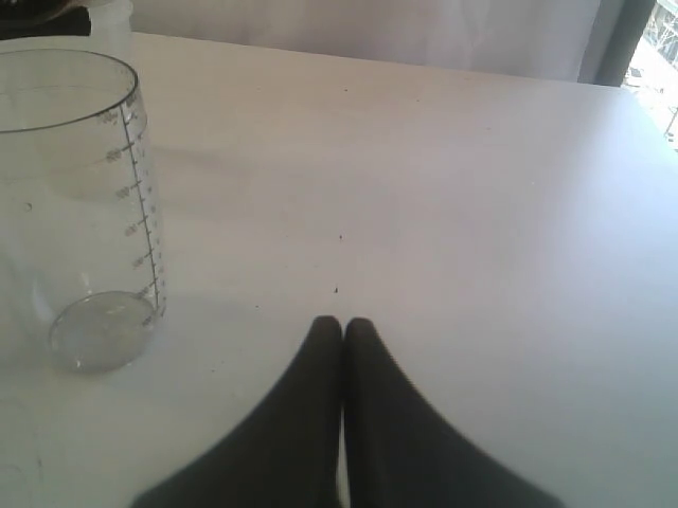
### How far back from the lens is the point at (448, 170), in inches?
15.9in

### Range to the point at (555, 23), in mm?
596mm

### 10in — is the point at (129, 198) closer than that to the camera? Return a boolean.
True

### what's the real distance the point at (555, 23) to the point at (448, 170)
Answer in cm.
31.3cm

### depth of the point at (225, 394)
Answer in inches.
8.9in

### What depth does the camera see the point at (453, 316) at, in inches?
10.8in

